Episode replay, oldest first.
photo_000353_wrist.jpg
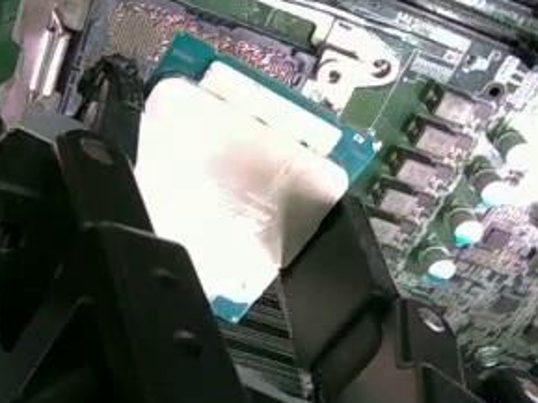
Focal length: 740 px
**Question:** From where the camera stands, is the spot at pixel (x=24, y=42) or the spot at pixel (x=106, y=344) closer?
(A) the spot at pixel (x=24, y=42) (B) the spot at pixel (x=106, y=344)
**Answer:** (B)

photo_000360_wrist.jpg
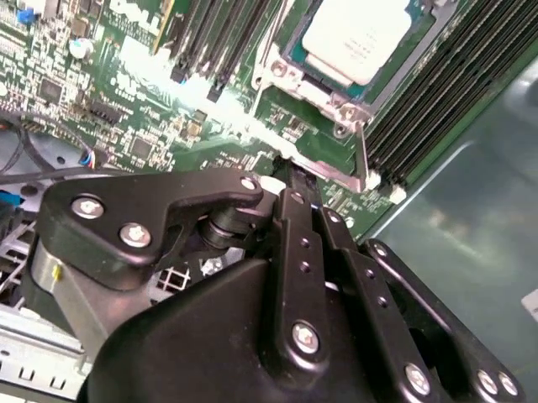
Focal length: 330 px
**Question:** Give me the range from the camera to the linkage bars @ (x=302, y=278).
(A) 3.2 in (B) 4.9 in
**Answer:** (A)

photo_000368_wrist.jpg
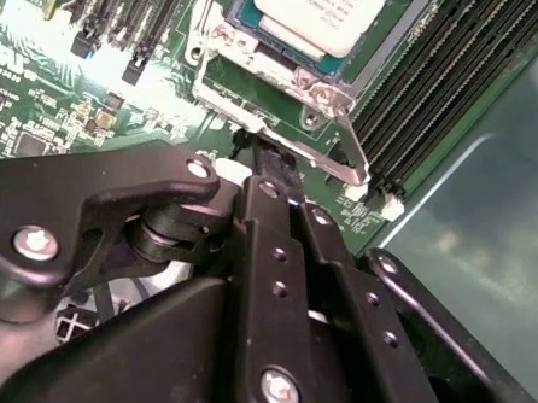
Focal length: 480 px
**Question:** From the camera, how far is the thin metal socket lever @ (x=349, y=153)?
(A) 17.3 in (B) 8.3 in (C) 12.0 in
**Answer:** (B)

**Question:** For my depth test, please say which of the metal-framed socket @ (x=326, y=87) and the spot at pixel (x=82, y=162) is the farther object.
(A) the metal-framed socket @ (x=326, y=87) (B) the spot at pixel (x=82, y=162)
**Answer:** (A)

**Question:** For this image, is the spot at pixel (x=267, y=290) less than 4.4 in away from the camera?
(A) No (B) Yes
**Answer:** (B)

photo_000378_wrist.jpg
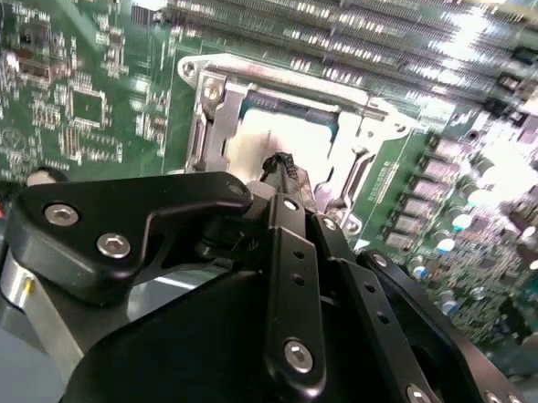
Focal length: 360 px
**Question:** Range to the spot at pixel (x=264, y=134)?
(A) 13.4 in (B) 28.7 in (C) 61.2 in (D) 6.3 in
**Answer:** (D)

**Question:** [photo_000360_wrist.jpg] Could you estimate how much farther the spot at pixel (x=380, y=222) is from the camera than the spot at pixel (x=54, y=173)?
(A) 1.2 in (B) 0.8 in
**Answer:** (A)

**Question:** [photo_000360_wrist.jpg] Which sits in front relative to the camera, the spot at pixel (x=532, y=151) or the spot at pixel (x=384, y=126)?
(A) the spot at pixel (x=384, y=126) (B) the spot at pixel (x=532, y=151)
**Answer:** (B)

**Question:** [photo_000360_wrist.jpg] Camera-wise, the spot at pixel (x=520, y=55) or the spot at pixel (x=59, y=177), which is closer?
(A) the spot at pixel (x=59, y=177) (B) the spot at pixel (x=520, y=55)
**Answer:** (B)

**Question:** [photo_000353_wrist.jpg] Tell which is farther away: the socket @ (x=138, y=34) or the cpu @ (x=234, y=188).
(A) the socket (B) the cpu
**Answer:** (A)

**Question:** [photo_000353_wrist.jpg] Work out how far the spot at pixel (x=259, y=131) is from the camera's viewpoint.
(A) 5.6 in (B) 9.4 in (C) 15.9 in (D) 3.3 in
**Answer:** (A)

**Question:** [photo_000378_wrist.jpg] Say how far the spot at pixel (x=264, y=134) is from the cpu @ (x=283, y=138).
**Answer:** 0.3 in.

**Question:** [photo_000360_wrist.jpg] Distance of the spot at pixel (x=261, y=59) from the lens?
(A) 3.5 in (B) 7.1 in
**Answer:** (B)

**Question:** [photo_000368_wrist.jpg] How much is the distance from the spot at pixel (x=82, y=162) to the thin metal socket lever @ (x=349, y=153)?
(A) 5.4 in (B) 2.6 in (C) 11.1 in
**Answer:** (A)

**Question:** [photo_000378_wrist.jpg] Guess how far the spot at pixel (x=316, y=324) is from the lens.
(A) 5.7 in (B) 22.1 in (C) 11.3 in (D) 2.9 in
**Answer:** (D)

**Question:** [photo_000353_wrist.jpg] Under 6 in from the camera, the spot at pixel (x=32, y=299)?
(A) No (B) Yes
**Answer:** (B)

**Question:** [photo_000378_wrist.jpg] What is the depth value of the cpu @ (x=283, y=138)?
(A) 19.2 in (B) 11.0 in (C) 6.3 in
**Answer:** (C)

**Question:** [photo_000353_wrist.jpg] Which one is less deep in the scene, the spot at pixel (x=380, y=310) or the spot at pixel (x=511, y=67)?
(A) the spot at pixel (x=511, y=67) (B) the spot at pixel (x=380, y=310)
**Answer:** (B)

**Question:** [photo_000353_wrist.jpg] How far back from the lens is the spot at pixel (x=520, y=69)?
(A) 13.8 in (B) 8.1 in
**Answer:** (B)

